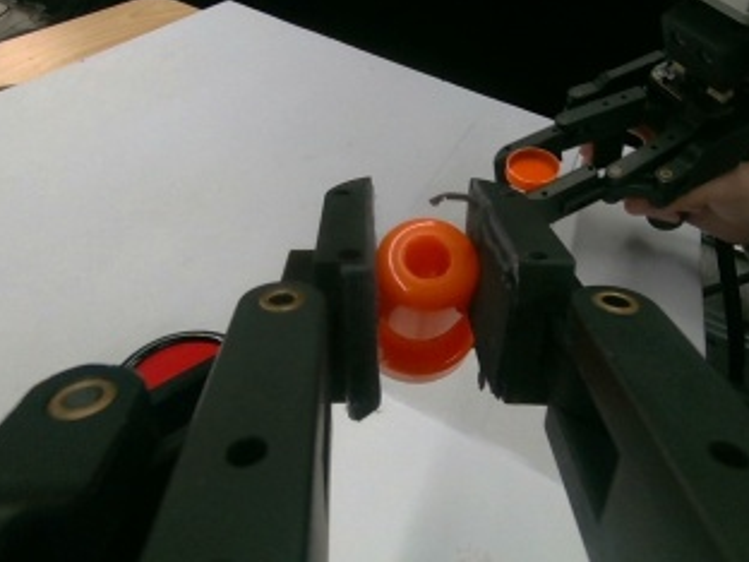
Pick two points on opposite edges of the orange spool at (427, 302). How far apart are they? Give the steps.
Physical size ≈ 3.1 cm
Edge pixels: (427, 219), (427, 380)
Size in the image = 380 - 219 = 161 px
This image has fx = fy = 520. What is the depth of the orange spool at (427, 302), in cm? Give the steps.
Depth = focal length · physical size / size in the image = 520 · 3.1 / 161 = 10.0 cm
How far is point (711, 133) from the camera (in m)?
0.25
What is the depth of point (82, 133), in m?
0.35
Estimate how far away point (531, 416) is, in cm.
25.6
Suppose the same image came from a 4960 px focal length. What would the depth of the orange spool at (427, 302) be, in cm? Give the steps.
Depth = focal length · physical size / size in the image = 4960 · 3.1 / 161 = 95.5 cm
